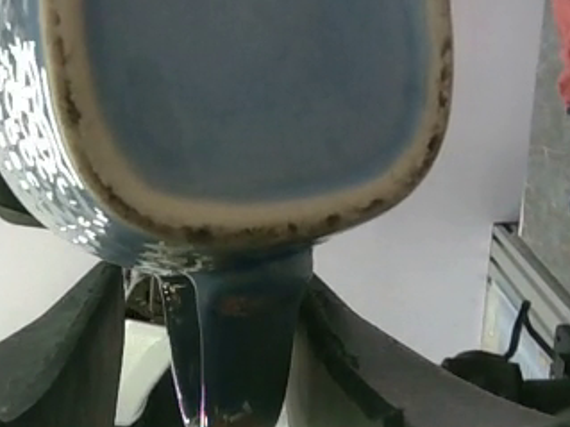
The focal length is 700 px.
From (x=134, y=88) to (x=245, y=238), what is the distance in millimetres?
19

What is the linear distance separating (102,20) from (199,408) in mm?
75

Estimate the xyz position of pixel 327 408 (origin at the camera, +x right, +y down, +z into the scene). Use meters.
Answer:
(0.005, 0.025, 0.091)

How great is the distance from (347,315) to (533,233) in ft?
2.351

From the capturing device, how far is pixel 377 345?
9.8 centimetres

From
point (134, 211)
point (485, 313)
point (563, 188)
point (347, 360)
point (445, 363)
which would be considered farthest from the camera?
point (485, 313)

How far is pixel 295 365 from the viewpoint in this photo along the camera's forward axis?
0.116 m

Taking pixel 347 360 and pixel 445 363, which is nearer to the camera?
pixel 347 360

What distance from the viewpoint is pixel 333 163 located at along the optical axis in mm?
75

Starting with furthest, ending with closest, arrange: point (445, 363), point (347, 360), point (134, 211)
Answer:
point (445, 363) → point (347, 360) → point (134, 211)

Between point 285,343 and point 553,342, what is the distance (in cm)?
69.0

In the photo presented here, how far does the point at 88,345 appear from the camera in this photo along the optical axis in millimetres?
98

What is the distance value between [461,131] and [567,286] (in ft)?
0.757

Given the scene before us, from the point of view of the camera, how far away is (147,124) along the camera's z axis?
69mm

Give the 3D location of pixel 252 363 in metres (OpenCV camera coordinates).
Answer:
(-0.005, 0.023, 0.106)

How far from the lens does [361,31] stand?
7.4 centimetres

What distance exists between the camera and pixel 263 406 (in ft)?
0.377

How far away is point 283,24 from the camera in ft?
0.235

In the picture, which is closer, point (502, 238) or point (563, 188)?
point (563, 188)

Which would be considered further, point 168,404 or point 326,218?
point 168,404

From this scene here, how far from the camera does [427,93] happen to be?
2.99 inches

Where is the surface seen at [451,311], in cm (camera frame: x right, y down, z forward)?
(21.5, 12.9, 94.6)

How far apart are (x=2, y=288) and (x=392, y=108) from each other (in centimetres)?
90.3
